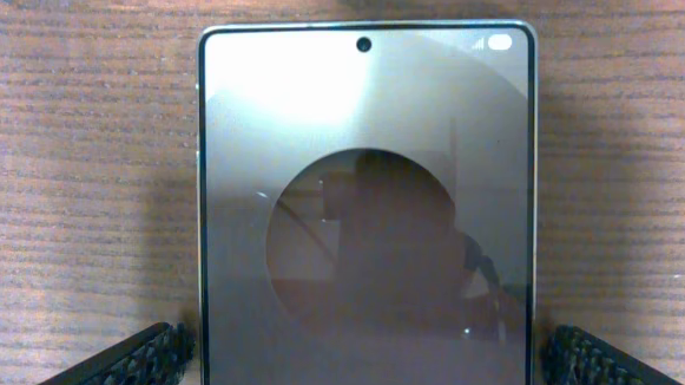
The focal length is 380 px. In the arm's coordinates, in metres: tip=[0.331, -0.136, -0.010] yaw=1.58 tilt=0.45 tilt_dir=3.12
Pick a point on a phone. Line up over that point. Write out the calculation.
Phone: at (367, 154)
Spot straight below the gripper: (365, 348)
Gap right in the image ≈ -0.001 m
Gap up in the image ≈ 0.047 m
Image right, in the arm's axes = (cos(yaw), sin(yaw)) = (cos(1.58), sin(1.58)) = (-0.009, 1.000)
Image up, in the arm's axes = (-sin(yaw), cos(yaw)) = (-1.000, -0.009)
Move = gap right × image right + gap up × image up = -0.001 × (-0.009, 1.000) + 0.047 × (-1.000, -0.009) = (-0.047, -0.001) m
New position = tip + move = (0.331, -0.136) + (-0.047, -0.001) = (0.284, -0.137) m
Length of the move = √((-0.047)² + (-0.001)²) = 0.047 m
Lined up before moving (within 0.02 m)? 0.047 ≥ 0.02, so no
